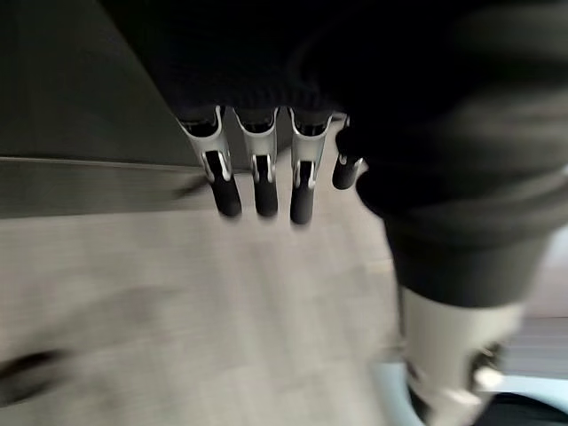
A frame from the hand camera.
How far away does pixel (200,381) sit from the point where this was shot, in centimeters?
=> 68 centimeters
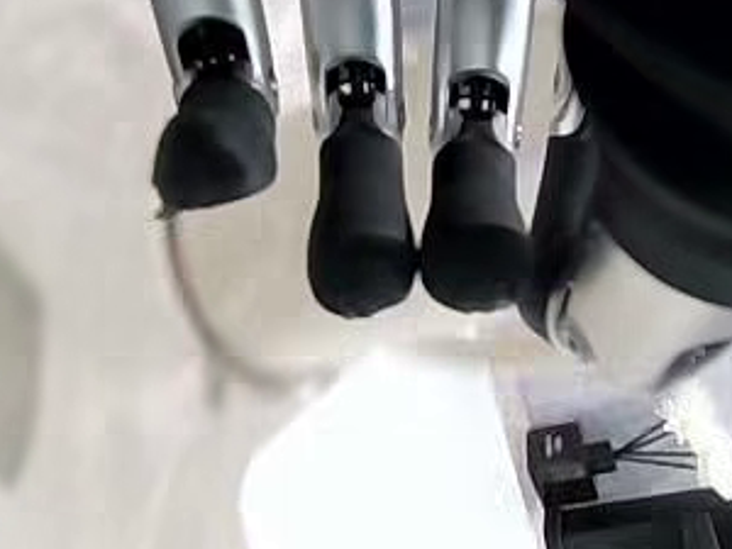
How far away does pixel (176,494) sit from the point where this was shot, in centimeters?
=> 23 centimeters
